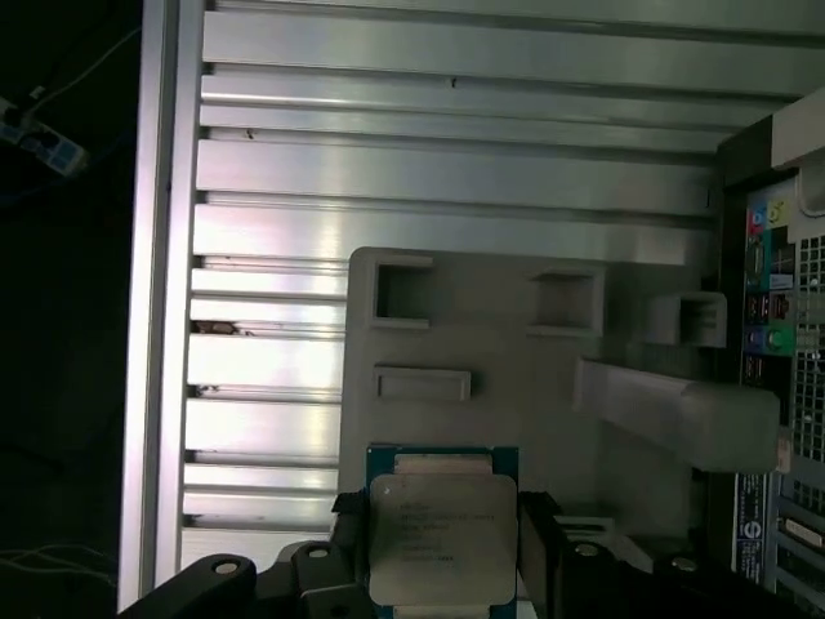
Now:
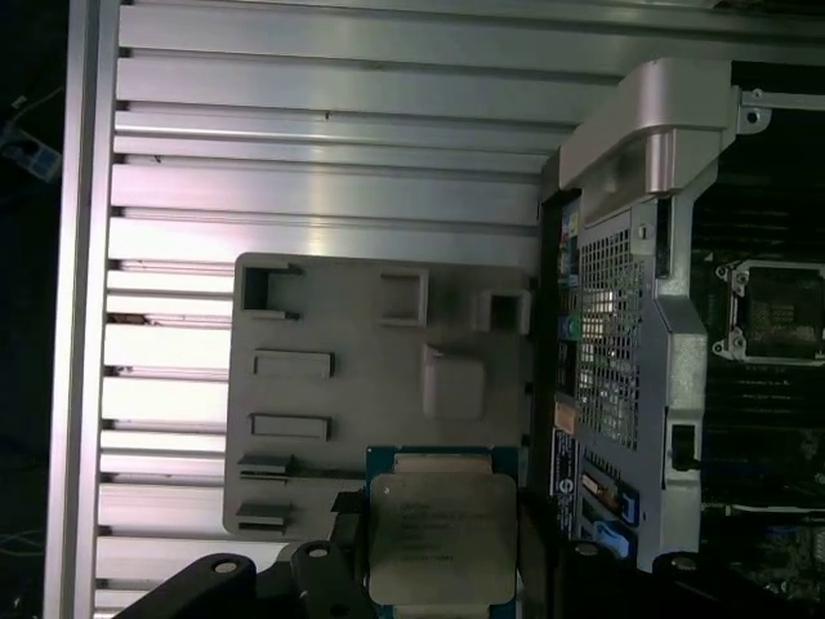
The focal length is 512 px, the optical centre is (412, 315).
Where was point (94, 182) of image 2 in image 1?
[175, 161]
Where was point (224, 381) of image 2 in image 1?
[333, 403]
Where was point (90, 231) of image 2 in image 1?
[171, 220]
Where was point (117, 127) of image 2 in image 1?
[204, 94]
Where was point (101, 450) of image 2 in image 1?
[183, 487]
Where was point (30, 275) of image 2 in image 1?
[49, 275]
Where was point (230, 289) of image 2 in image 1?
[342, 292]
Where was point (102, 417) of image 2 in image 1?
[185, 447]
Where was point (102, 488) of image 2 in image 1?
[185, 532]
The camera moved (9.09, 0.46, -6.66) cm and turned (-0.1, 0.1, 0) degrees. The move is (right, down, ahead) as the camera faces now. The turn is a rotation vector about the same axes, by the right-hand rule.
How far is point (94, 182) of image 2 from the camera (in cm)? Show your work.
Match in image 1: (175, 161)
Lens distortion: small
Corrected for the turn = (175, 161) rotated by (0.1, -0.1, 0) degrees = (174, 160)
Shift in x = 174 - 94 = 80 px
Pixels from centre = 174 - 412 = -238 px
Depth = (focal length * move right - pixels from centre * move ahead) / shift = (512 * 9.09 - (-238) * (-6.66)) / 80 = (4654.08 - 1585.08) / 80 = 3069 / 80 = 38.4 cm
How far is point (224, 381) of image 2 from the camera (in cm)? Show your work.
Match in image 1: (333, 403)
Lens distortion: small
Corrected for the turn = (333, 403) rotated by (0.1, -0.1, 0) degrees = (332, 402)
Shift in x = 332 - 224 = 108 px
Pixels from centre = 332 - 412 = -80 px
Depth = (focal length * move right - pixels from centre * move ahead) / shift = (512 * 9.09 - (-80) * (-6.66)) / 108 = (4654.08 - 532.8) / 108 = 4121.28 / 108 = 38.2 cm
